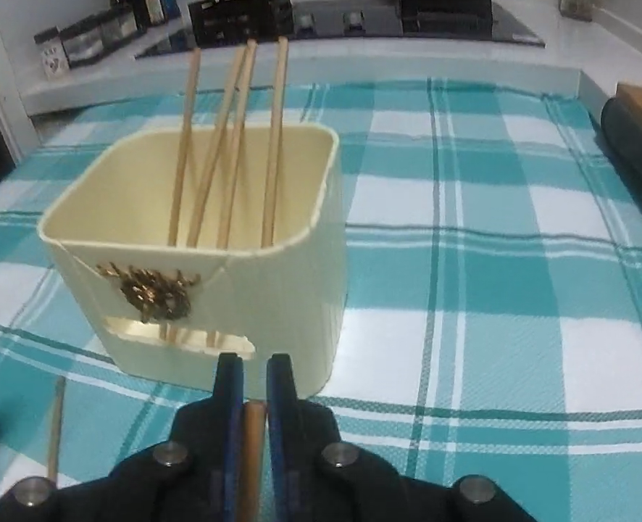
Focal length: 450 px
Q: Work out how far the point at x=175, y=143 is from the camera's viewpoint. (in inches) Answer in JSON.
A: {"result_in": 11.5}
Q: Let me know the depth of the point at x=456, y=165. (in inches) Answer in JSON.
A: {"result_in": 17.7}
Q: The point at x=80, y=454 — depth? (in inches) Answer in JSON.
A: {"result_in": 9.3}
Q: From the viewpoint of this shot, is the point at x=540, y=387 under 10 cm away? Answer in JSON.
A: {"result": false}
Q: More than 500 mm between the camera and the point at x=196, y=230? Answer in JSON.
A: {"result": false}
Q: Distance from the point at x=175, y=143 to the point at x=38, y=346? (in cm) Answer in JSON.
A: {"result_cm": 19.9}
